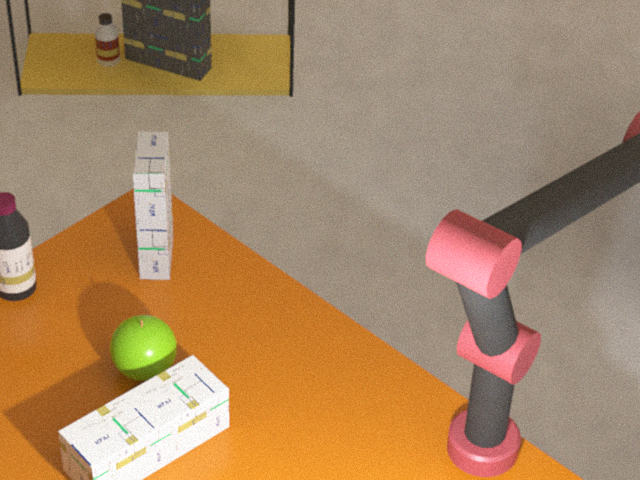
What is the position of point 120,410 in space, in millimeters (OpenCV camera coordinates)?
(-231, 197, 1745)

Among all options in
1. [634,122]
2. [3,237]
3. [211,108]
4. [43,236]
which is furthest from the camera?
[211,108]

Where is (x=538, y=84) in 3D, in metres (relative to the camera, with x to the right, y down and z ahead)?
(0.492, -0.350, 3.401)

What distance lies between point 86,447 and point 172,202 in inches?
20.14

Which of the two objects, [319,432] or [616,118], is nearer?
[319,432]

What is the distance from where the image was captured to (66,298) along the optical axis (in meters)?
1.976

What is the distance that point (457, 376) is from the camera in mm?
2737

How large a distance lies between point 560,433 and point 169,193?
98.9cm

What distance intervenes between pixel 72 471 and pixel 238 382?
9.64 inches

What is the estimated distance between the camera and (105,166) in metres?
3.144

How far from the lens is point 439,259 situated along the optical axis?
1.476 meters

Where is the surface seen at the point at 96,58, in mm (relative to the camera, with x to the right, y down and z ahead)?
(-503, -408, 3397)

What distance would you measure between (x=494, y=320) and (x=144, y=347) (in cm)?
47.0

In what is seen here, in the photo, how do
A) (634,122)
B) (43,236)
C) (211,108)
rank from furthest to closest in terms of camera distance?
(211,108) → (43,236) → (634,122)

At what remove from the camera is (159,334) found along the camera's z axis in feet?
6.026

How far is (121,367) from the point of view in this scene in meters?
1.839

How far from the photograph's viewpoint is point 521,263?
9.722 ft

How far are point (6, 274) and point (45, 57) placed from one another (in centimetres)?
154.1

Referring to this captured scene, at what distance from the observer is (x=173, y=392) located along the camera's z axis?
176.8 centimetres

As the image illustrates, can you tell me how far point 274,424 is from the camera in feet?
5.997

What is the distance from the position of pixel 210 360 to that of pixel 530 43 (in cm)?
183.8

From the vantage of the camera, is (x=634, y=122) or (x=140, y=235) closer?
(x=634, y=122)
